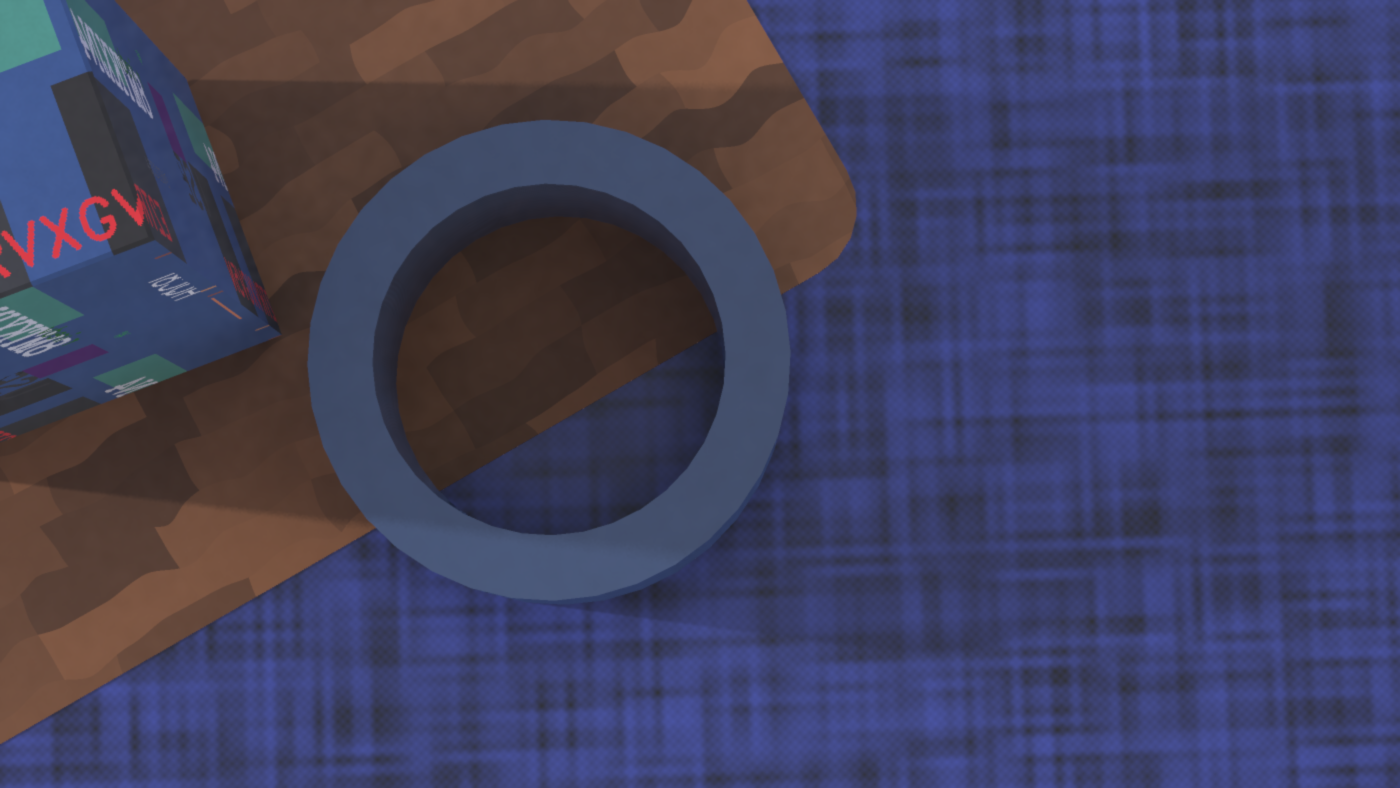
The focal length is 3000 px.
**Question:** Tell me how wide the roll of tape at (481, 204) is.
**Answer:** 10.3 centimetres

